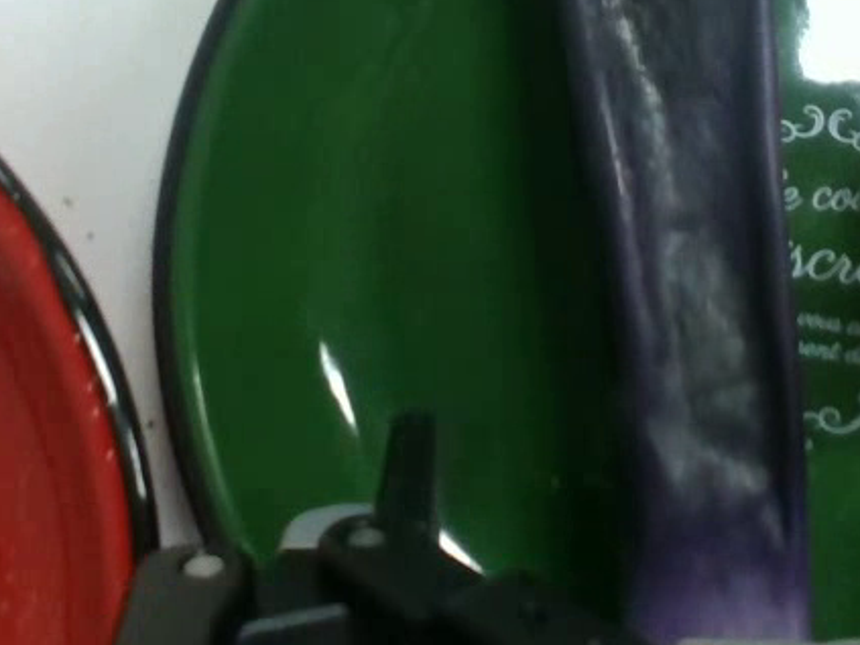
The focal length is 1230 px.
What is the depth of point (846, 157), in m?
0.24
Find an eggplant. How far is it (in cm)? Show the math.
Position in the image: (684, 208)
Edges: (604, 230), (782, 212)
Span in pixels = √((782 - 604)² + (230 - 212)²) = 179 px
Real span ≈ 3.0 cm
Depth = focal length × real span / span in pixels = 1230 × 3.0 / 179 = 20.6 cm
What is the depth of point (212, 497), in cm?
20.8
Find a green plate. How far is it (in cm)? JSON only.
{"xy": [360, 208], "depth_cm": 23.4}
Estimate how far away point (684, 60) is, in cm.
21.1
